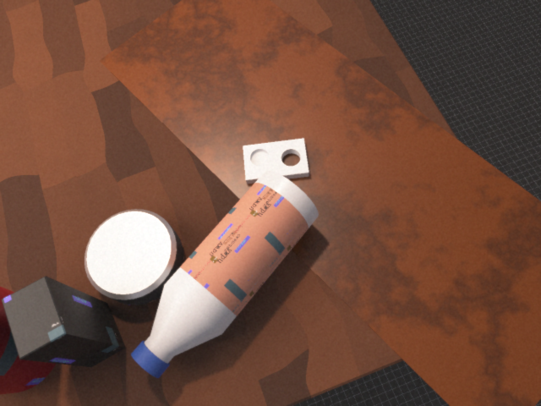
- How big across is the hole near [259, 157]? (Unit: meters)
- About 0.020 meters.
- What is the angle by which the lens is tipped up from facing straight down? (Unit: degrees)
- About 23 deg.
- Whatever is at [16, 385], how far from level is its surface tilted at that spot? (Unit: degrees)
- About 87 deg.
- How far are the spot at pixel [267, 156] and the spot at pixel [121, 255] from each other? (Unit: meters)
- About 0.172 meters.
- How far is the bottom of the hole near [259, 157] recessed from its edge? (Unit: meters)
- About 0.004 meters.
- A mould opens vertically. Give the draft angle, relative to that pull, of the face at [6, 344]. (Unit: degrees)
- About 2 deg.
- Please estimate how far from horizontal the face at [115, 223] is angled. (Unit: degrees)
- About 0 deg.
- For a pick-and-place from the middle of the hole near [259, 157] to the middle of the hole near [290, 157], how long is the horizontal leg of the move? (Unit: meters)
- About 0.032 meters.
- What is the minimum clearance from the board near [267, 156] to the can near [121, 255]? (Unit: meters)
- About 0.085 meters.
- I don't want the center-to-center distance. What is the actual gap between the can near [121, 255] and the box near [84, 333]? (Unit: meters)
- About 0.006 meters.
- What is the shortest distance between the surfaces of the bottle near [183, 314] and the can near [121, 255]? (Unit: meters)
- About 0.006 meters.
